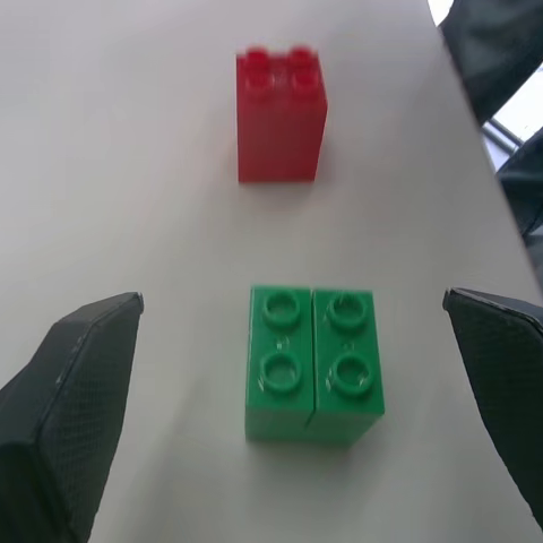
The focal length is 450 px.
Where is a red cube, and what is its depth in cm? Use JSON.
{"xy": [279, 87], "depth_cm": 16.7}
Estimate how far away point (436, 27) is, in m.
0.260
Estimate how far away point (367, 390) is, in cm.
10.6
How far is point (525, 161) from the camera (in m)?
0.897
